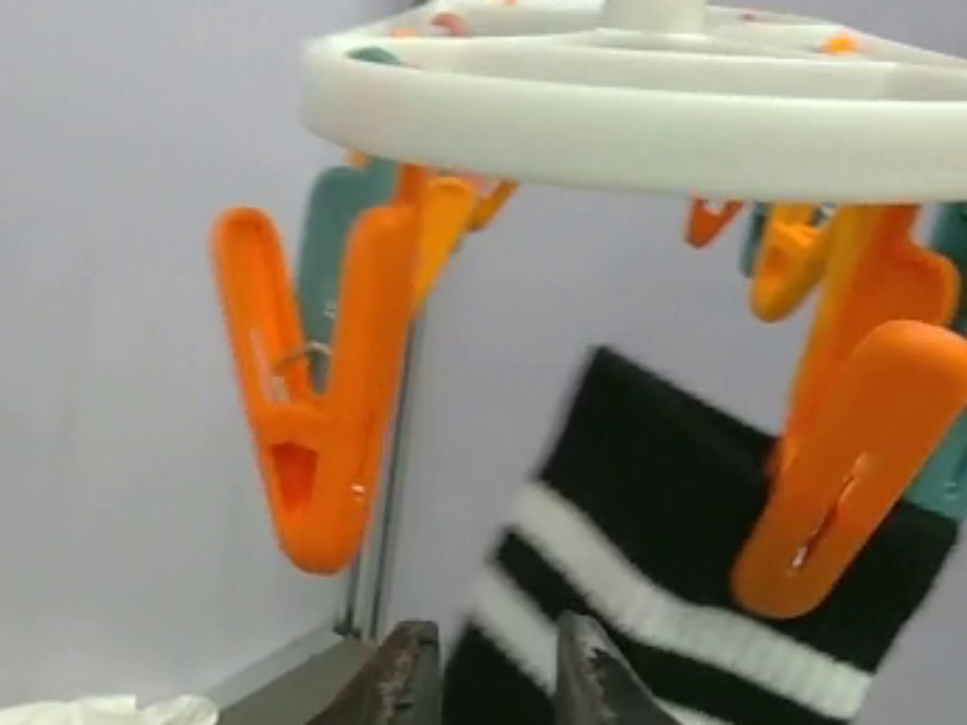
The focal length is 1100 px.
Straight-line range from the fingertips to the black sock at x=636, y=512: 4.4 cm.
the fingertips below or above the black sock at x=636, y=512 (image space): Below.
